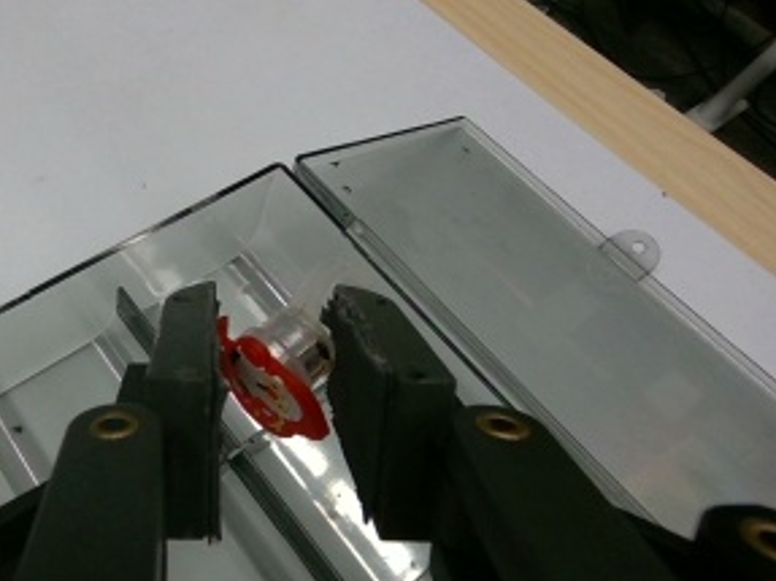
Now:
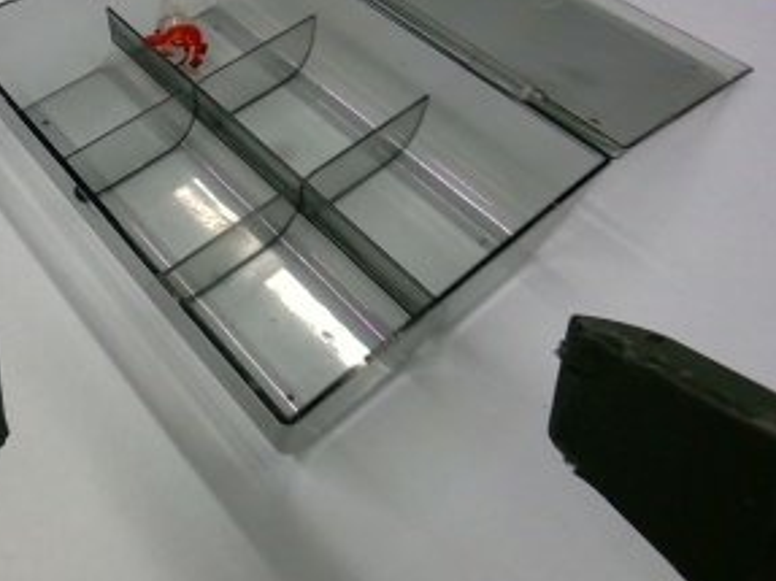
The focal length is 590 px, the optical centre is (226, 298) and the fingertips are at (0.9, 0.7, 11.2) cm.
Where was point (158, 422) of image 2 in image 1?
out of view
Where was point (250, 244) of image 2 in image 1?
out of view
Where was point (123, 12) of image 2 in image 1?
[134, 291]
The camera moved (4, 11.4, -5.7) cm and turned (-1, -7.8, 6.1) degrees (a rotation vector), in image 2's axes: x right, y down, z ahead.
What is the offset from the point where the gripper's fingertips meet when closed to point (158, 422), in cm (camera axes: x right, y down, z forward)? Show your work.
In image 1: out of view, so can't triangulate
Depth by eye ≈ 18.0 cm
Right of the camera = (x − centre x) × depth ÷ focal length = (158 − 226) × 18.0 ÷ 590 = -2.1 cm
Down from the camera = (y − centre y) × depth ÷ focal length = (422 − 298) × 18.0 ÷ 590 = 3.8 cm
From the fingertips = (right, down, depth) − fingertips = (-2.1, 3.8, 18.0) − (0.9, 0.7, 11.2) = (-3.0, 3.1, 6.8) cm
Would closing now pinch that exact spot? no
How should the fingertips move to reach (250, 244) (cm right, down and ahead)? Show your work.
In image 1: out of view, so can't triangulate
Depth by eye ≈ 19.7 cm
Right of the camera = (x − centre x) × depth ÷ focal length = (250 − 226) × 19.7 ÷ 590 = 0.8 cm
Down from the camera = (y − centre y) × depth ÷ focal length = (244 − 298) × 19.7 ÷ 590 = -1.8 cm
From the fingertips = (right, down, depth) − fingertips = (0.8, -1.8, 19.7) − (0.9, 0.7, 11.2) = (-0.1, -2.5, 8.5) cm
Would closing now pinch that exact spot? no
